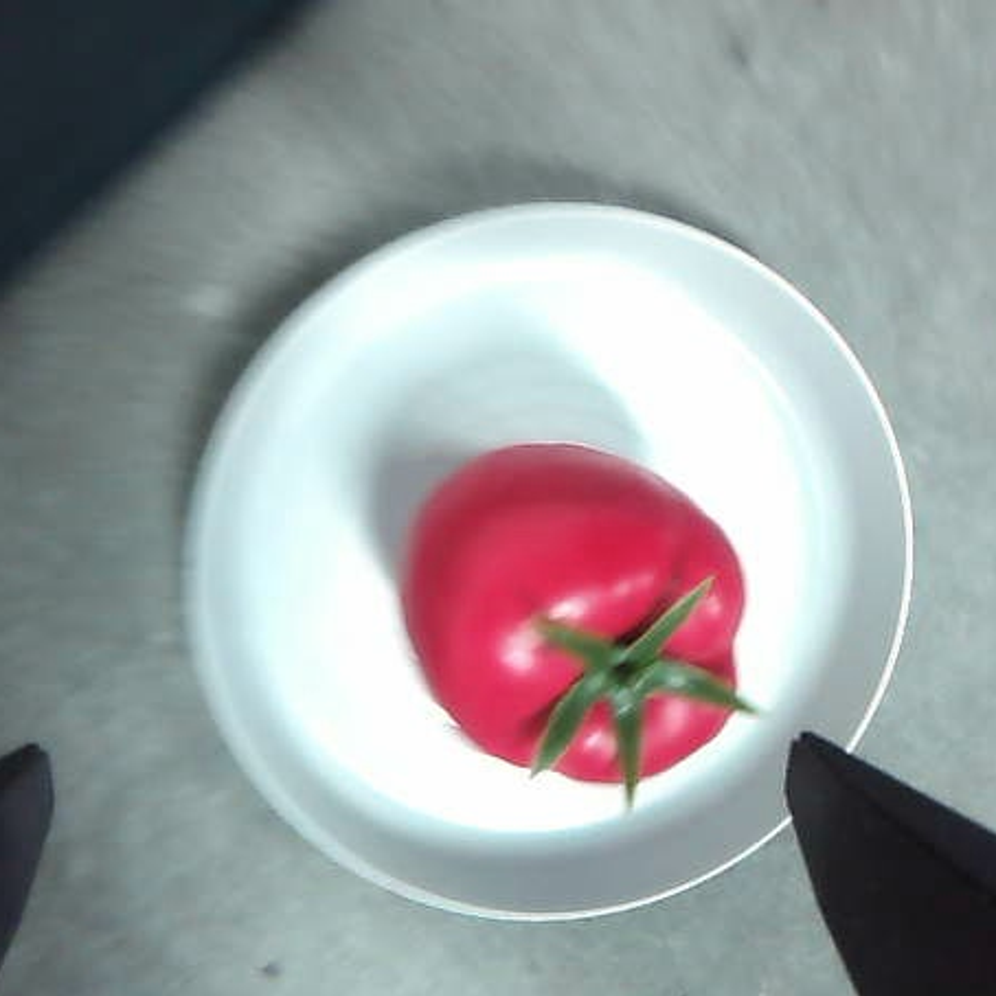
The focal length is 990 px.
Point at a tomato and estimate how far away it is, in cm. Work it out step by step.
Pixel: (551, 549)
Edges: (406, 563), (730, 658)
Size in pixels = sqrt((730 - 406)^2 + (658 - 563)^2) = 338 px
Physical size ≈ 7.5 cm
Distance = focal length * physical size / size in pixels = 990 * 7.5 / 338 = 22.0 cm
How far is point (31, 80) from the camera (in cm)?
23.1
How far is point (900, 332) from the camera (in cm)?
26.1
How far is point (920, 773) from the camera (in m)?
0.290
